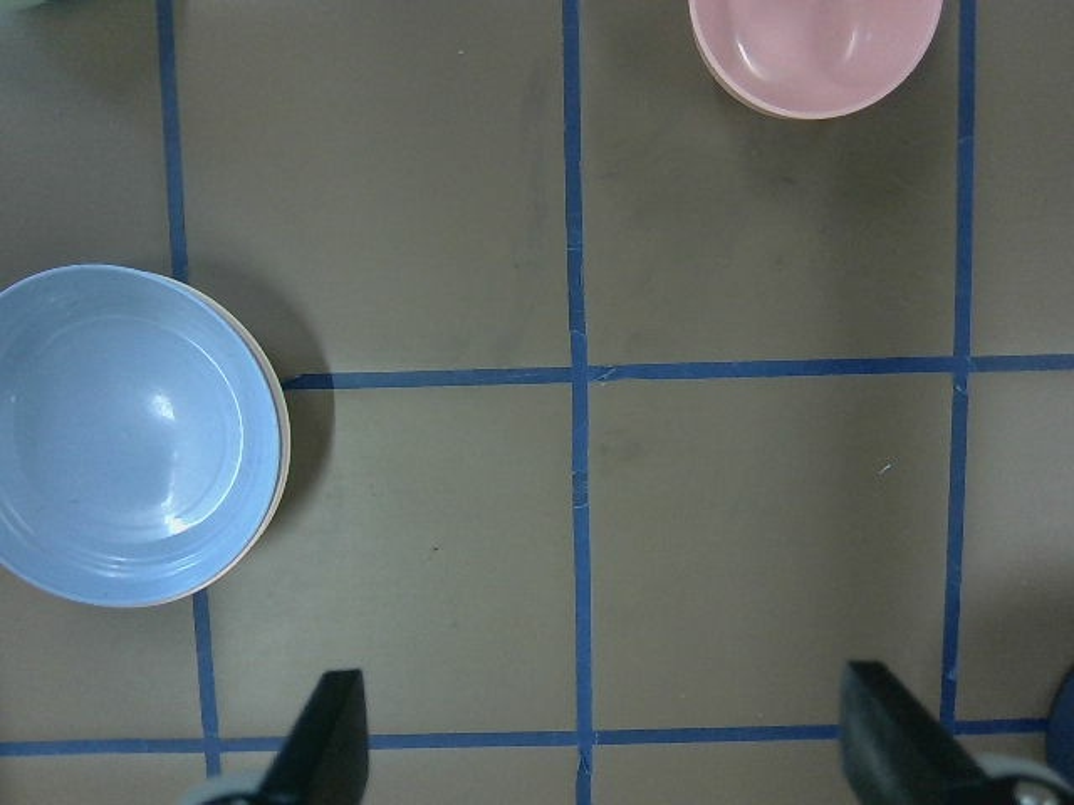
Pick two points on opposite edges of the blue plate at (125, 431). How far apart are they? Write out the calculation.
True span ≈ 20.0 cm
Opposite edges: (145, 272), (145, 606)
Apparent span = 606 − 272 = 334 px
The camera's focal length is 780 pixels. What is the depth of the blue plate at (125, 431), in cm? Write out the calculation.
Distance from the camera = focal length × true span / apparent span = 780 × 20.0 / 334 = 46.7 cm
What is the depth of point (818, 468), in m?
0.491
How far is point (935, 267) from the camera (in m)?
0.475
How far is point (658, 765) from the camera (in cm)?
51.5
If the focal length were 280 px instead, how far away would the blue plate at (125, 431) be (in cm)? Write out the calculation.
Distance from the camera = focal length × true span / apparent span = 280 × 20.0 / 334 = 16.8 cm
